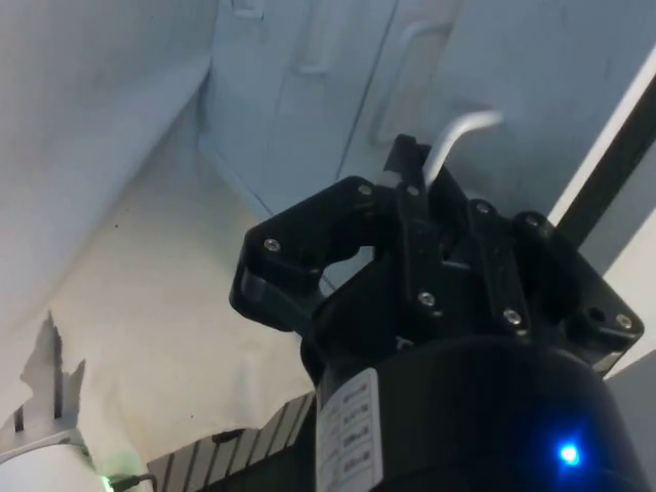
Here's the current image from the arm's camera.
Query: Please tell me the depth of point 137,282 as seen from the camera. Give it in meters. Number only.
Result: 0.620
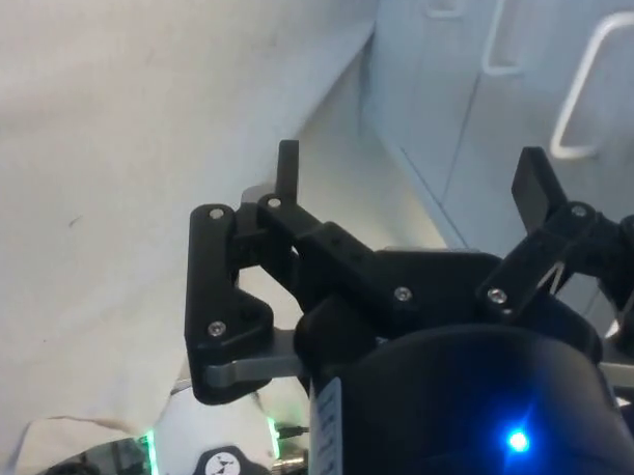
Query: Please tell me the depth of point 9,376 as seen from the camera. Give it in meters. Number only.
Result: 0.700
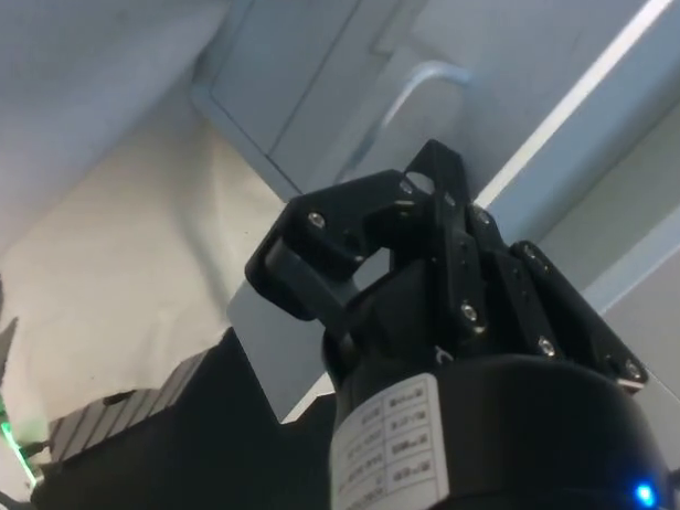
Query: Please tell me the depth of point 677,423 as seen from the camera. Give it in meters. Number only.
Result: 1.290
